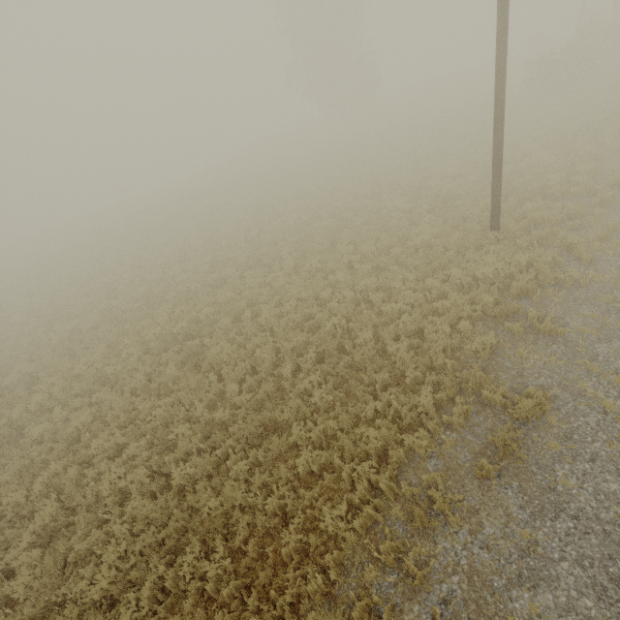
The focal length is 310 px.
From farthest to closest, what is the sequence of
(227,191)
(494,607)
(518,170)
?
(227,191) > (518,170) > (494,607)

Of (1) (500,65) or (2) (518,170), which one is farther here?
(2) (518,170)

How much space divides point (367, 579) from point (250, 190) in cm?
2688

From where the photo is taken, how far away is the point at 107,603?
215 inches

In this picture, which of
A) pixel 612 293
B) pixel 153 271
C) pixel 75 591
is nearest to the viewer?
pixel 75 591

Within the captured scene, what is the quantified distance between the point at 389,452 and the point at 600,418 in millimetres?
3600

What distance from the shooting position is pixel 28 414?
9.95m

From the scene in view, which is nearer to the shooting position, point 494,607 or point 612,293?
point 494,607

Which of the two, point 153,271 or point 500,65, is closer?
point 500,65

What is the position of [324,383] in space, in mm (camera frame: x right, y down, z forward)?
(347, 1809, 7668)

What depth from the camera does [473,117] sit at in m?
23.0

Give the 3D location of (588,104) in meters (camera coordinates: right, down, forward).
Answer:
(16.13, -11.92, 17.95)

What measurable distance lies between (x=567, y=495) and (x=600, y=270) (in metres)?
6.21

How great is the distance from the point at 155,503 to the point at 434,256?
10.0 metres

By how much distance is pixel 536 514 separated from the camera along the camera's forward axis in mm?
4602

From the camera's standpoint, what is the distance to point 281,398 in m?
8.02

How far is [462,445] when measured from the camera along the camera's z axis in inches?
223

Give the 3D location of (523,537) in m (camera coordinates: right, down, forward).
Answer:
(3.03, 3.22, 4.39)

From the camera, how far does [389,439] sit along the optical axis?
20.2ft
